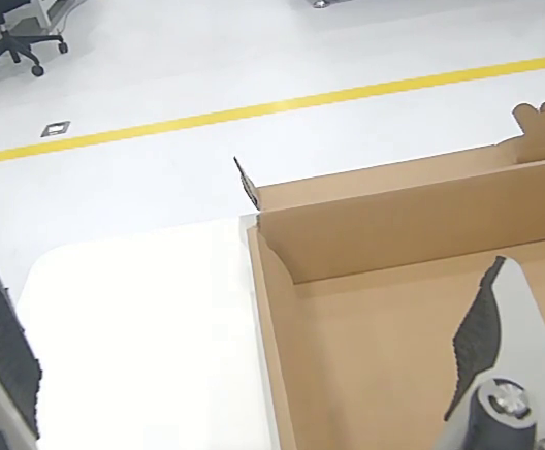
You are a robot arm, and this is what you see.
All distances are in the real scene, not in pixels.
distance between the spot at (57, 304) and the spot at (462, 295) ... 13in
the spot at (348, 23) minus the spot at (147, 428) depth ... 96in
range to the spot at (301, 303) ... 15in
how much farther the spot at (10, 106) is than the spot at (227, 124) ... 18in
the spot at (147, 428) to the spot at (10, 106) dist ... 106in
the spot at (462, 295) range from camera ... 15in
